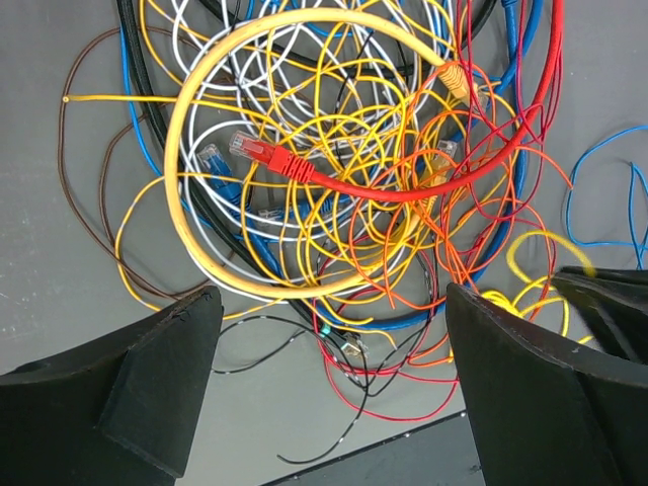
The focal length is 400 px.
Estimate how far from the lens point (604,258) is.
Depth: 35.0 centimeters.
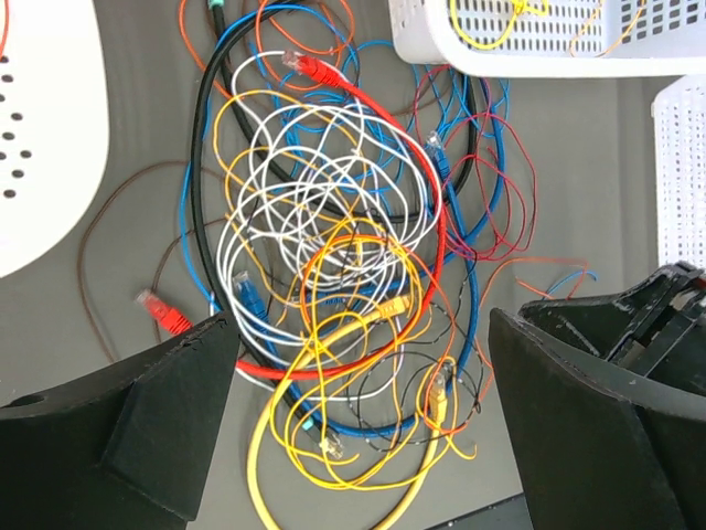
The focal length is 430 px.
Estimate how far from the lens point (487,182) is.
Depth: 40.4 centimeters.
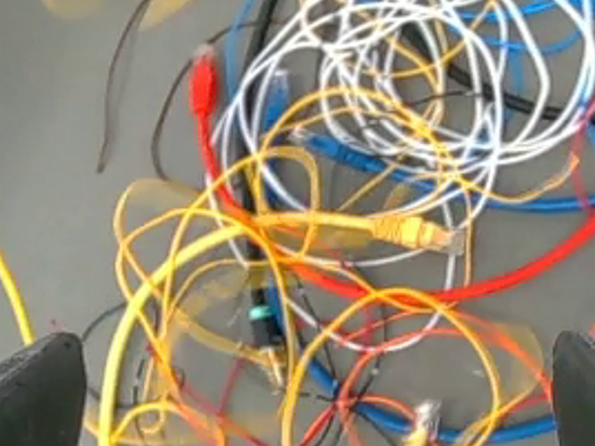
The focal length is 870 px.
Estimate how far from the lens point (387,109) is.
Depth: 43.0 centimeters.
